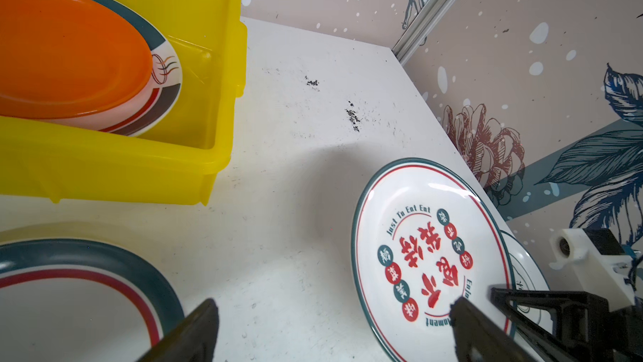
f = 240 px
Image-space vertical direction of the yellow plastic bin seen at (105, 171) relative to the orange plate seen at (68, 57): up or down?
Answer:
down
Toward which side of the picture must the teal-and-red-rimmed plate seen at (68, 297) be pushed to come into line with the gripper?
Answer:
right
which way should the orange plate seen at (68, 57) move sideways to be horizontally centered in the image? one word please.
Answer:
right
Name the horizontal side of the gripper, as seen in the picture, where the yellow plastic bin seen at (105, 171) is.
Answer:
left
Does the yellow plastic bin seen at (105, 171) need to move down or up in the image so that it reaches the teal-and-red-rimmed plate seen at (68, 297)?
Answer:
down
